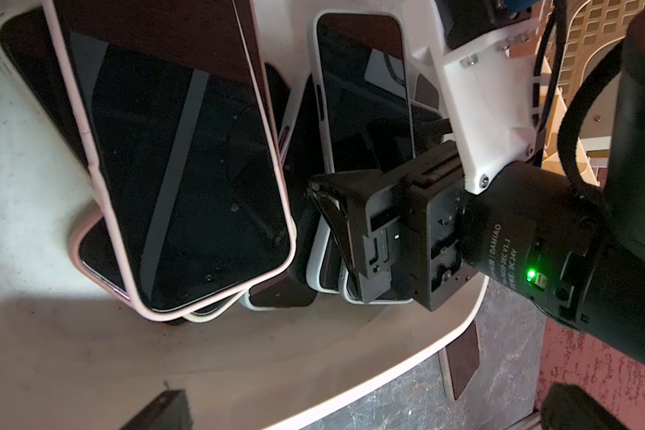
[request] Where's the pink-cased phone at pixel (x=140, y=308) relative to the claw, left or right?
[reply] left
[request] How far ahead of your fingertips is the pink-cased phone at pixel (x=140, y=308), counting only the way the gripper faces?
[reply] 5.4 cm
